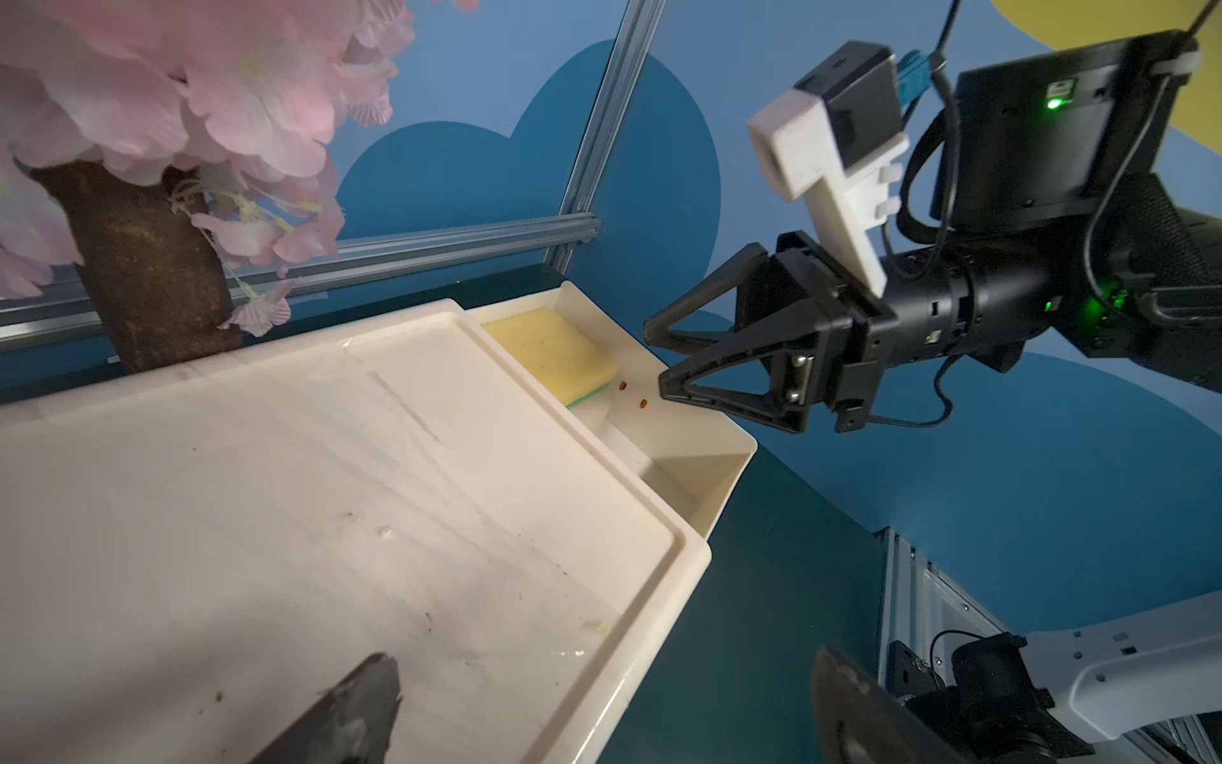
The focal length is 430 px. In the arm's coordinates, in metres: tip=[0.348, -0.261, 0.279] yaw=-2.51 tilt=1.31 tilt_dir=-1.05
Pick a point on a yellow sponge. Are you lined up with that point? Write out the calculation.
Yellow sponge: pixel (557, 354)
Spot straight below the gripper: (539, 713)
Offset right in the image ≈ -0.001 m
Offset up in the image ≈ 0.204 m
Image right, in the arm's axes = (cos(yaw), sin(yaw)) = (cos(-2.51), sin(-2.51)) = (-0.807, -0.590)
Image up, in the arm's axes = (-sin(yaw), cos(yaw)) = (0.590, -0.807)
Move = offset right × image right + offset up × image up = -0.001 × (-0.807, -0.590) + 0.204 × (0.590, -0.807) = (0.121, -0.164) m
Goal = tip + move = (0.348, -0.261) + (0.121, -0.164) = (0.469, -0.425) m
Distance to move = √(0.121² + (-0.164)²) = 0.204 m
Lined up (within 0.02 m)? 0.204 ≥ 0.02, so no
